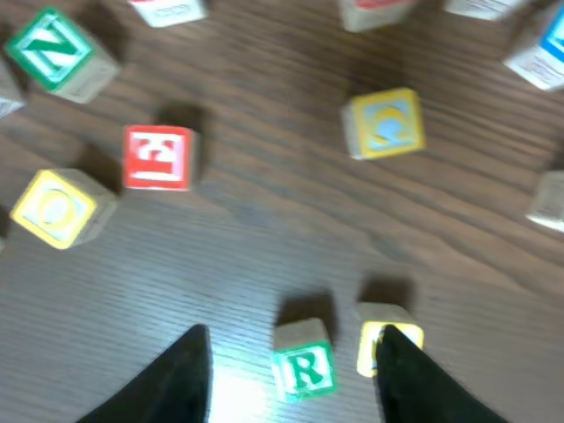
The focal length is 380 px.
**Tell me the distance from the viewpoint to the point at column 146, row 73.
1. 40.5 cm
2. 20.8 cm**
2

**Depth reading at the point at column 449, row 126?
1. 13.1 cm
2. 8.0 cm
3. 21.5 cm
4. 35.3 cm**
3

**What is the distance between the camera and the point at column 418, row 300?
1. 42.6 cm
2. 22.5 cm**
2

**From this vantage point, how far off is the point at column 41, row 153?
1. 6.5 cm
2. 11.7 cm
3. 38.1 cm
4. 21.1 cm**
4

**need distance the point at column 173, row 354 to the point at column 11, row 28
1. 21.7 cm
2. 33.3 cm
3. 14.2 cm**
1

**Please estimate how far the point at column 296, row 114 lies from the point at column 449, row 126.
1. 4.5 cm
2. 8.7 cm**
2

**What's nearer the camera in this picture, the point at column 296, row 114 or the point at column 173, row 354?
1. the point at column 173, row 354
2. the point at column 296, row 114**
1

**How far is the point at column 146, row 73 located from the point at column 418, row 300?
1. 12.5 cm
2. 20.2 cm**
2

